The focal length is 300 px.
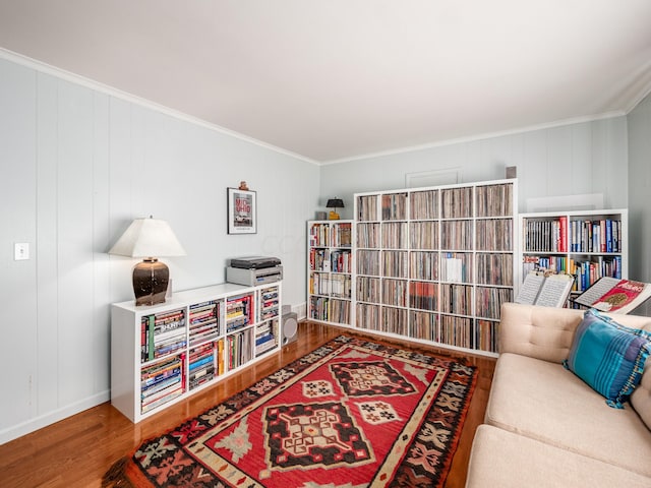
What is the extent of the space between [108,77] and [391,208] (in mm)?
3012

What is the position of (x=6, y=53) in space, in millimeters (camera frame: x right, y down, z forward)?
(-2022, -1209, 1884)

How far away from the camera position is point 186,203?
2.93m

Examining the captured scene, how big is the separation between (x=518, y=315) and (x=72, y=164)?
3.42m

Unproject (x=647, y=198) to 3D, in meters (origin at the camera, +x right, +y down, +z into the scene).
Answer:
(2.68, -0.38, 2.48)

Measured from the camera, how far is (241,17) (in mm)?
1596

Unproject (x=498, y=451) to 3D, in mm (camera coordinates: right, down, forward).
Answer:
(675, 809, 1156)

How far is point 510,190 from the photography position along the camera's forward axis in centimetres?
306

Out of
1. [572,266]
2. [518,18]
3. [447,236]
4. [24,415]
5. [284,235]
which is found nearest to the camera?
[518,18]

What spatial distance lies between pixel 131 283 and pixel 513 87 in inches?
139

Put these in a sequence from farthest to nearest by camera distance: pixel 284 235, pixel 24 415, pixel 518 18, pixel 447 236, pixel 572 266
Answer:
pixel 284 235 → pixel 447 236 → pixel 572 266 → pixel 24 415 → pixel 518 18

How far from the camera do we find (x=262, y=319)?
10.3ft

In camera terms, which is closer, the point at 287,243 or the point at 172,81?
the point at 172,81

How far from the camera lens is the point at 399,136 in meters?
3.56

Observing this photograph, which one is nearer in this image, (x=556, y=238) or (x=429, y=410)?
(x=429, y=410)

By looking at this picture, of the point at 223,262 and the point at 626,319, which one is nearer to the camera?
the point at 626,319

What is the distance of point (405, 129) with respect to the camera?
3.32 metres

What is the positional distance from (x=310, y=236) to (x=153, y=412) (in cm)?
285

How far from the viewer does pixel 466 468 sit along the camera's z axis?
166 cm

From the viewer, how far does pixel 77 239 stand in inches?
87.0

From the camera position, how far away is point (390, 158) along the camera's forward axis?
164 inches

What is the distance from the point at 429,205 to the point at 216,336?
2.70 metres

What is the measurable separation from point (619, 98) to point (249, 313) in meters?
3.88
